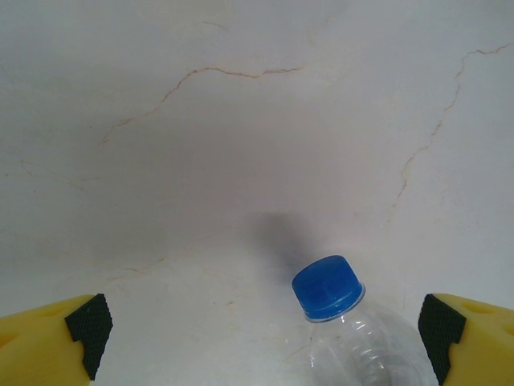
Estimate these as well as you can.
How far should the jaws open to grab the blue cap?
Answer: About 29 mm
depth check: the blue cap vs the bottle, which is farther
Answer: The bottle
